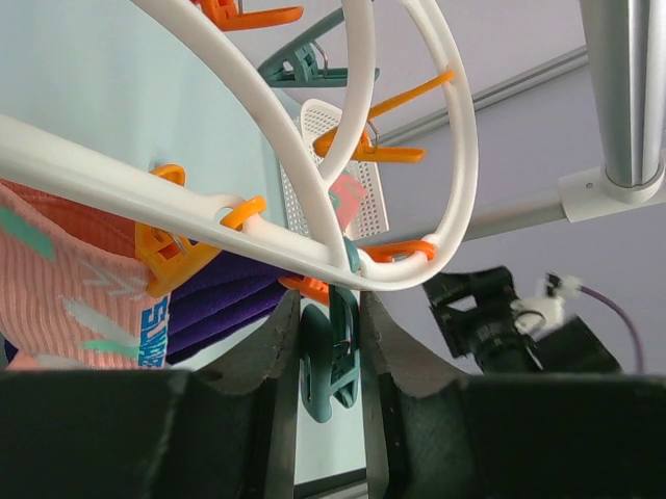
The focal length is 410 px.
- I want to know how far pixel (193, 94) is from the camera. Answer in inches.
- About 21.5 in.
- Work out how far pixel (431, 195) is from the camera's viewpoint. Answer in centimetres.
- About 81.7 cm.
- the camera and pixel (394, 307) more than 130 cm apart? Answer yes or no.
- no
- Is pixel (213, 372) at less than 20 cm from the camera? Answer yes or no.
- yes
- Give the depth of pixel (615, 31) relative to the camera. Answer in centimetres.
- Roughly 10.5 cm.
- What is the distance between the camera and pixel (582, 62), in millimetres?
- It's about 669 mm away.
